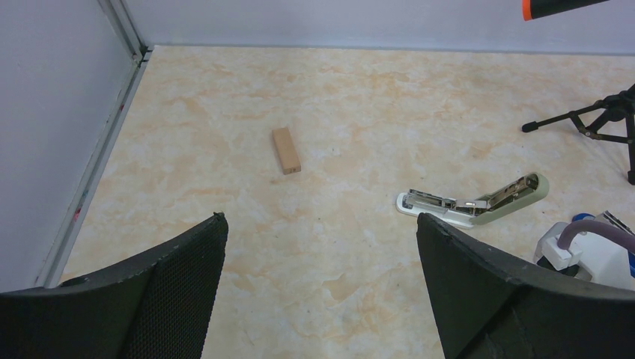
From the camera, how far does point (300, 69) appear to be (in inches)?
23.35

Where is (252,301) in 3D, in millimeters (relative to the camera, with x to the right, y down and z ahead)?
(-80, 138, 367)

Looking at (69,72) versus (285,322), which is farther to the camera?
(69,72)

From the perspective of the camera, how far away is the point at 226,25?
619 mm

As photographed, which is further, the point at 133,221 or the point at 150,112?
the point at 150,112

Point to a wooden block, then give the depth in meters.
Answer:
(287, 149), 0.471 meters

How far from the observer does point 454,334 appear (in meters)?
0.107

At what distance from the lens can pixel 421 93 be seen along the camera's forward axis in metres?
0.573

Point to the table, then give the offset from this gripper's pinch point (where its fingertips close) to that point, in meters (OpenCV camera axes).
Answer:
(360, 105), offset (0.064, -0.146, 0.401)

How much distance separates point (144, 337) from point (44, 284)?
46.6 cm

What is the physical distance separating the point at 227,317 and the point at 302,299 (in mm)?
85

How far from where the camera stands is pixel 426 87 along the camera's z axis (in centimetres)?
58.2

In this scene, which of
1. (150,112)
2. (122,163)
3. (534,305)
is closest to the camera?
(534,305)

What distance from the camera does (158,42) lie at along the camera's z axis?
64.1cm

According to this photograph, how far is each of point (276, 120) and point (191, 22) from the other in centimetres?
28.4

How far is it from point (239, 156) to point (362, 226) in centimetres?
20.6

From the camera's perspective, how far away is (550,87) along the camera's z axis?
599 mm

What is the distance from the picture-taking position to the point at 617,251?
0.724 ft

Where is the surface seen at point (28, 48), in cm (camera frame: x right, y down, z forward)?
(-37.4, -16.7, 40.7)

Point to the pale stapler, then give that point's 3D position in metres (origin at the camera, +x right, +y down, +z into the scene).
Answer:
(479, 204), at (0.193, 0.031, 0.397)
